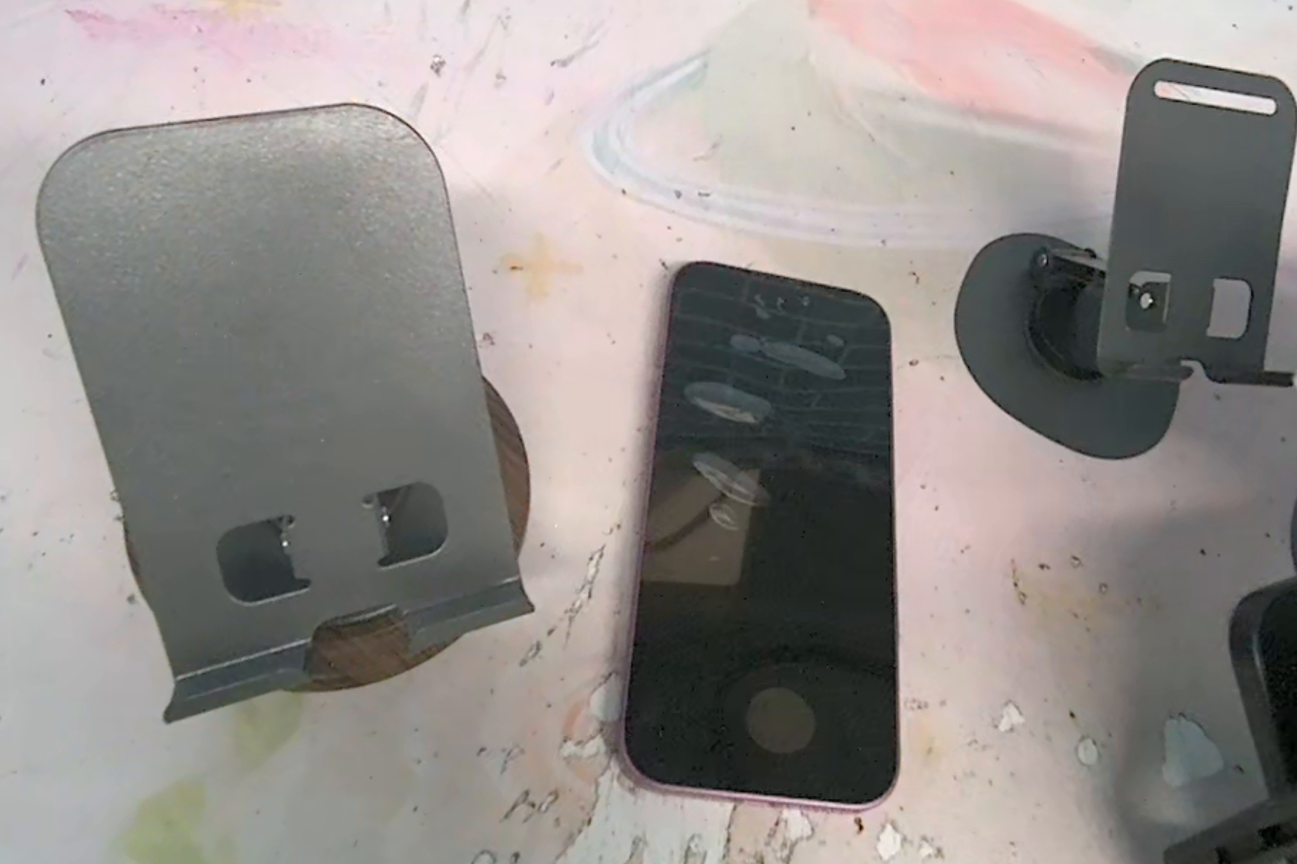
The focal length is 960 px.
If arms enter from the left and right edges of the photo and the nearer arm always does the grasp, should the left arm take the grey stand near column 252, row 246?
Yes

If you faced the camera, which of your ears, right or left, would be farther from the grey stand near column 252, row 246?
Left

